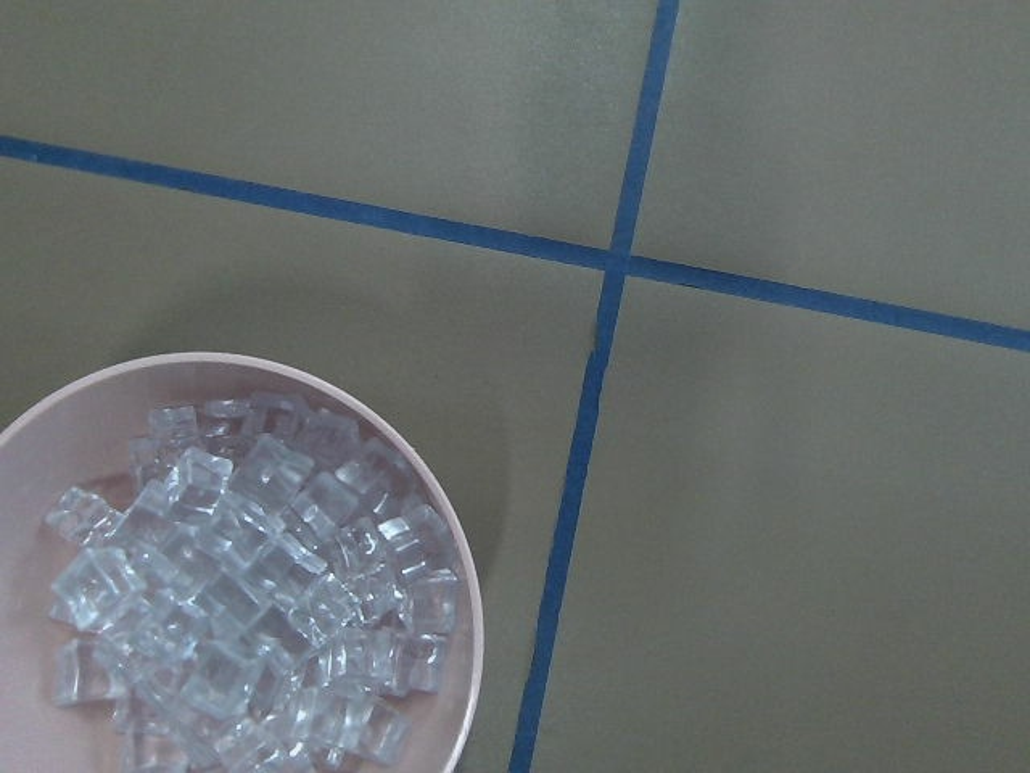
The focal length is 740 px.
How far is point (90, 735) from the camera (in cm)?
30.7
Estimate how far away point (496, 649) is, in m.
0.35
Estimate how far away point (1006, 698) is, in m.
0.35
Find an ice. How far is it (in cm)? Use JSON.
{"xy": [84, 680], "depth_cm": 30.5}
